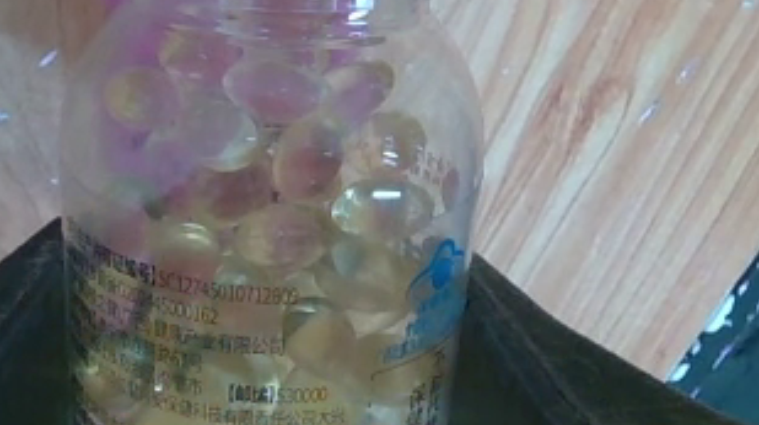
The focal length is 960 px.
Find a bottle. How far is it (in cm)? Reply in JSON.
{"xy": [271, 119], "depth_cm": 10.2}
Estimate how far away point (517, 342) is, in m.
0.099
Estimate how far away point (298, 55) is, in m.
0.102
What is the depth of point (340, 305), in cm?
10.6
